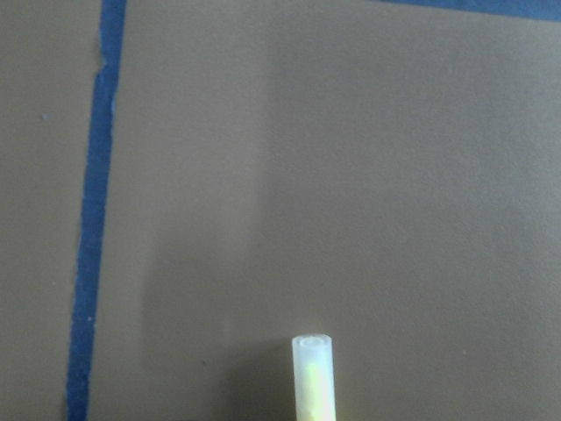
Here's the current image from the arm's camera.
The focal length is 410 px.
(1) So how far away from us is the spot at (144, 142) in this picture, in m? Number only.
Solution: 0.166
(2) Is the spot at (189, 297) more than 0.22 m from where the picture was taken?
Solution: no
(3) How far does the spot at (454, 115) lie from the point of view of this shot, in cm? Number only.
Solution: 16.5
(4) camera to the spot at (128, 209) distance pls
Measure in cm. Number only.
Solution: 16.7
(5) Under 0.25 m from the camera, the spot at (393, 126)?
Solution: yes
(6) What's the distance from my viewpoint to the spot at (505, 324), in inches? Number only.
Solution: 6.6
